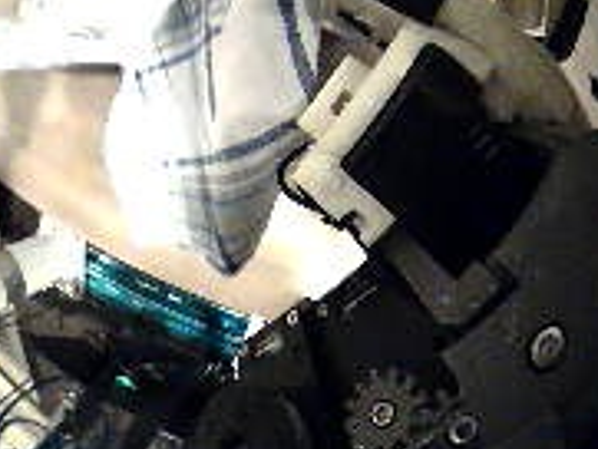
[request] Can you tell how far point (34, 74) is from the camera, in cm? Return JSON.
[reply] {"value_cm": 16.7}
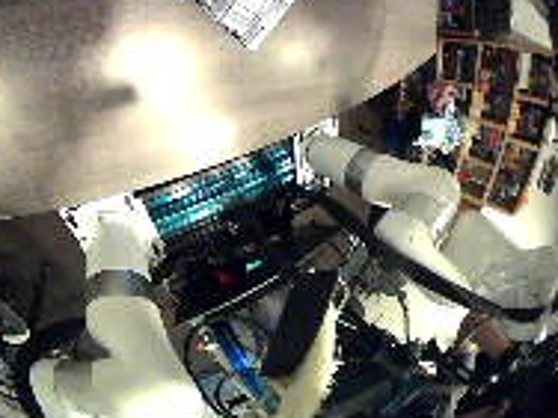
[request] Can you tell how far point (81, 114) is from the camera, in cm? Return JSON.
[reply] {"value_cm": 16.2}
